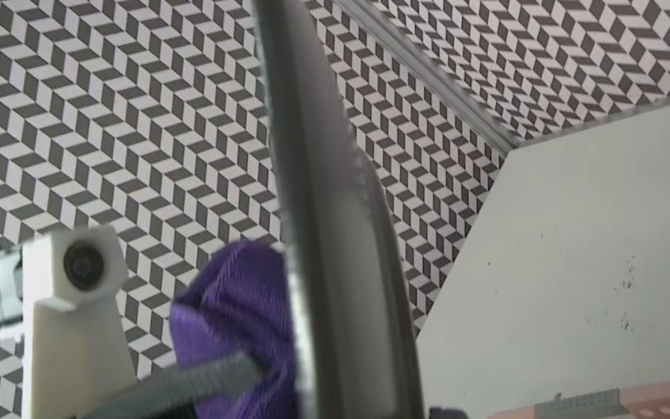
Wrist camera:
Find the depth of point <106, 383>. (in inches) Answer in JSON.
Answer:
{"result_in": 9.3}
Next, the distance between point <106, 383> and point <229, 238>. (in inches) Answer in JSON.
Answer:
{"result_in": 21.1}
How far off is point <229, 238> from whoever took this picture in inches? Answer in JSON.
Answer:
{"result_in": 30.2}
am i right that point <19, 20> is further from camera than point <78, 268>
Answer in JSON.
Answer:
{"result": true}
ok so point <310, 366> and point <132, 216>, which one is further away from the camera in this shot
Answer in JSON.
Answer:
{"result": "point <132, 216>"}
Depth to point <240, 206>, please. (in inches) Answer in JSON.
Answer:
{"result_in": 30.4}
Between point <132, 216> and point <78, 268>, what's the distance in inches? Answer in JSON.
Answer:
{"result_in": 20.3}
